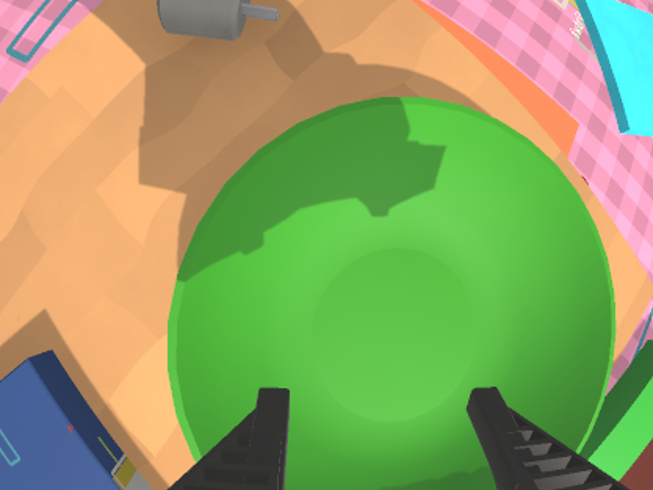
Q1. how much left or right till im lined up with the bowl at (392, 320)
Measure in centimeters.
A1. Right by 1.8 centimeters

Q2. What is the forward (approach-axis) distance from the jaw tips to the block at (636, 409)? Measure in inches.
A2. 2.3 inches

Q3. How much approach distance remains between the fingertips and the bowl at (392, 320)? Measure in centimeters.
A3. 7.9 centimeters

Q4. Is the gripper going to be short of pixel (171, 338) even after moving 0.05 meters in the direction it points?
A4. No

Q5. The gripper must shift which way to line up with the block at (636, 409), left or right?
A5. Right

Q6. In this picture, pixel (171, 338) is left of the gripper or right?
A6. Left

